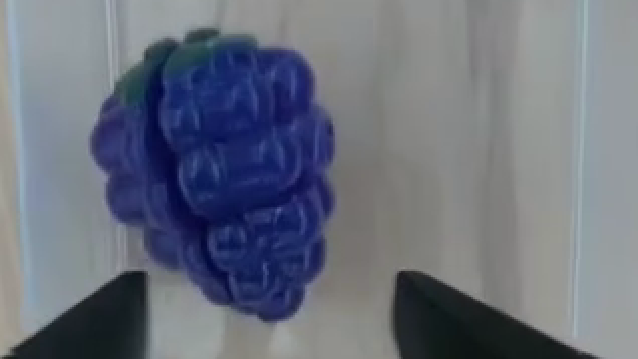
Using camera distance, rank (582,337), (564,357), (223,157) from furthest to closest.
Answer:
(582,337)
(223,157)
(564,357)

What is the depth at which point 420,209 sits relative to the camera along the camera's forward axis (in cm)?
17.7

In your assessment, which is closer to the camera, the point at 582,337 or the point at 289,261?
the point at 289,261

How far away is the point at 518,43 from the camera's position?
0.175 meters

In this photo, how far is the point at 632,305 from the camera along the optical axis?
0.187 m

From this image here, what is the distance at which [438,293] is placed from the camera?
100mm

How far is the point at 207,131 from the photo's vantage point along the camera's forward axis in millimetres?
120

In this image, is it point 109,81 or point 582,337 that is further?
point 582,337

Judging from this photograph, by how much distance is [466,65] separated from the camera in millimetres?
174

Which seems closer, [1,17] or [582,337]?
[1,17]

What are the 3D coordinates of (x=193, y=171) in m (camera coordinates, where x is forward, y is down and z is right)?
(0.121, -0.002, -0.024)

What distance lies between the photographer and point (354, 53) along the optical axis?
0.170 metres

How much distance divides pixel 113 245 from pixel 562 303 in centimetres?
12.1

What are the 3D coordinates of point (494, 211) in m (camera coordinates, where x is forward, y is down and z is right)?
(0.179, 0.009, 0.045)

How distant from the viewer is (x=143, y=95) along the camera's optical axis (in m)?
0.122

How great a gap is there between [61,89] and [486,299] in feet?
0.412

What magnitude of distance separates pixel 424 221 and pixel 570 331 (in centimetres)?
5.1

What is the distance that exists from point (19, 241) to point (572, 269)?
0.148m

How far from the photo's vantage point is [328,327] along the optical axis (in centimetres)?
17.7

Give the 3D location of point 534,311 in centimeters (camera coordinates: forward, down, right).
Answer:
(18.4, 3.6, 5.7)

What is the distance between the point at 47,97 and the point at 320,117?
76 millimetres

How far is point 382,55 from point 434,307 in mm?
92

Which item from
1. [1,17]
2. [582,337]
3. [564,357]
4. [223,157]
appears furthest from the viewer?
[582,337]
